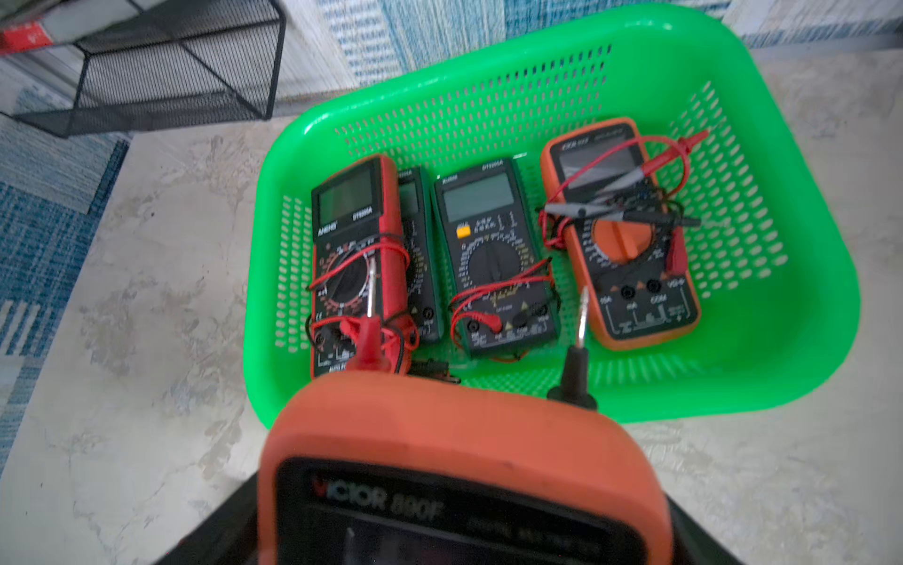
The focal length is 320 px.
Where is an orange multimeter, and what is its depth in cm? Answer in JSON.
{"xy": [541, 469], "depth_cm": 5.4}
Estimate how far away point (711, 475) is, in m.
0.23
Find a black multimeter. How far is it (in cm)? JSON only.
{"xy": [421, 273], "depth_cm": 29.2}
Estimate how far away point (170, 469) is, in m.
0.34
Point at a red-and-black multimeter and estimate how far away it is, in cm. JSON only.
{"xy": [359, 232], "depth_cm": 27.1}
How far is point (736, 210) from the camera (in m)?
0.21
